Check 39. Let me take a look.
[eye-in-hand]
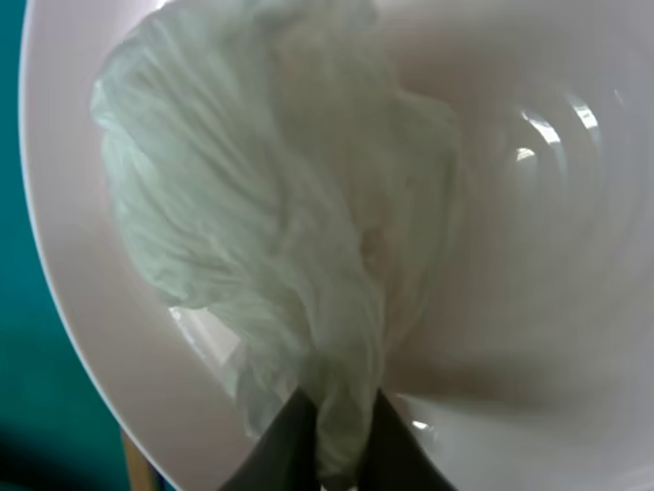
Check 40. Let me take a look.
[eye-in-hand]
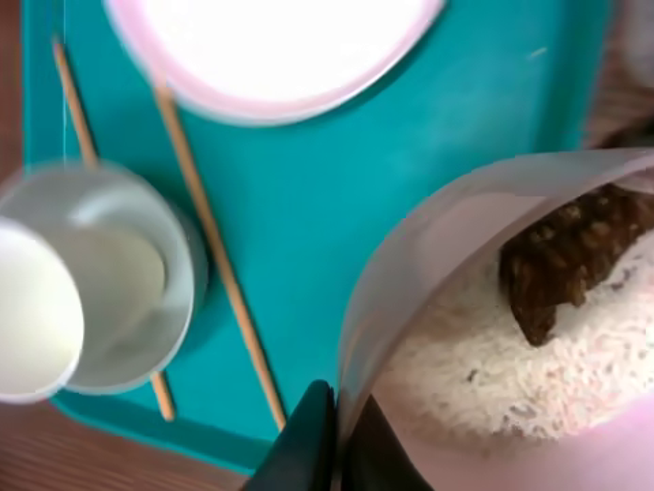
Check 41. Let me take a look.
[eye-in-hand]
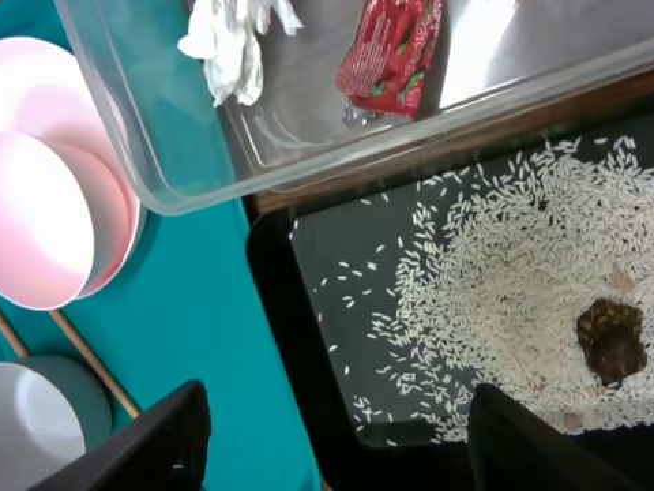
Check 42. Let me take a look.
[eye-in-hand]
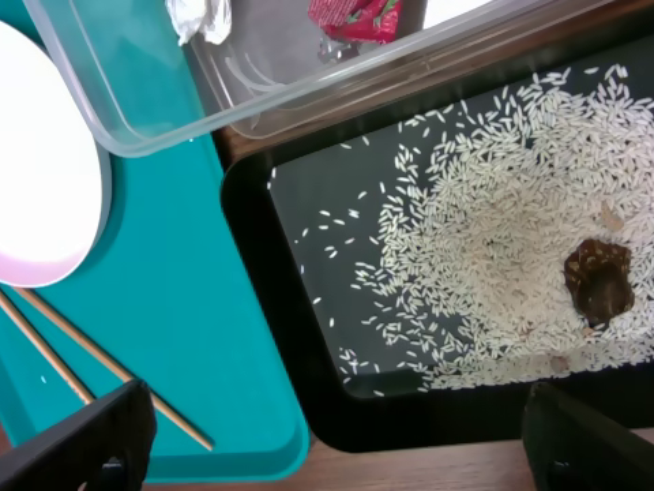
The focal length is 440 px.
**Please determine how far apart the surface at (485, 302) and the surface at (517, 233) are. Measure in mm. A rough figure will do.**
44 mm.

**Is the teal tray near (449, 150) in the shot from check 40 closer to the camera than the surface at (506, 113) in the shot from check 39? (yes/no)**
No.

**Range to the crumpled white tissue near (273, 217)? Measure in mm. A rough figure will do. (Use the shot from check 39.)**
96 mm.

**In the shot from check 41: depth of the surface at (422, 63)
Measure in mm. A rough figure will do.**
199 mm.

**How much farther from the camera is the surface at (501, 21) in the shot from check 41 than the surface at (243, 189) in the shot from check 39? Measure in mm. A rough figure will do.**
125 mm.

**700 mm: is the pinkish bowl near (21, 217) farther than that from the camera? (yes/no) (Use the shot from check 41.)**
No.

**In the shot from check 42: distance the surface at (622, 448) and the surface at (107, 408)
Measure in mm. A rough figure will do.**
84 mm.

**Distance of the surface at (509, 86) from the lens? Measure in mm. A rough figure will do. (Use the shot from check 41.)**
225 mm.

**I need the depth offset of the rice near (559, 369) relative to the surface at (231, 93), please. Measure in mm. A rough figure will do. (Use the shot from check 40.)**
-110 mm.

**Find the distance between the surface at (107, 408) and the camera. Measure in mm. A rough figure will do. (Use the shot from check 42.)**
79 mm.

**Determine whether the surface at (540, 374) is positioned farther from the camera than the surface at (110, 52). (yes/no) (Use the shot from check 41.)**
Yes.

